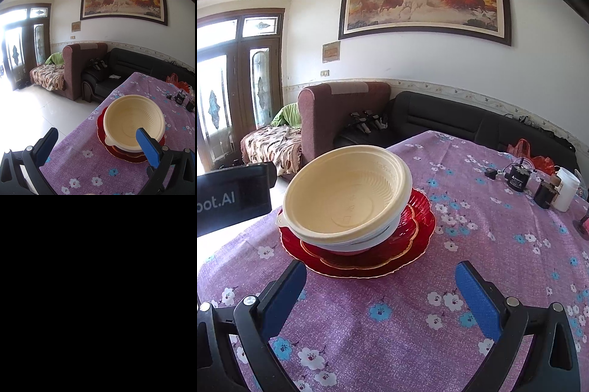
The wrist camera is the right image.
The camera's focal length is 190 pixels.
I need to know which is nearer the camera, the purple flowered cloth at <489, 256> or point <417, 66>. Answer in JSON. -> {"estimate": "purple flowered cloth at <489, 256>"}
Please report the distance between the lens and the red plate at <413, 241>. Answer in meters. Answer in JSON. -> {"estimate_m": 0.218}
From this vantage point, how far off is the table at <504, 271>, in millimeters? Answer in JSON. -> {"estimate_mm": 218}
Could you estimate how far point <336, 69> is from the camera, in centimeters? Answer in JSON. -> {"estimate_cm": 191.4}
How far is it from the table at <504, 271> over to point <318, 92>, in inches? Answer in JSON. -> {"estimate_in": 52.4}
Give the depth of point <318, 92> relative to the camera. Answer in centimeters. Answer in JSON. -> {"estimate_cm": 104.1}
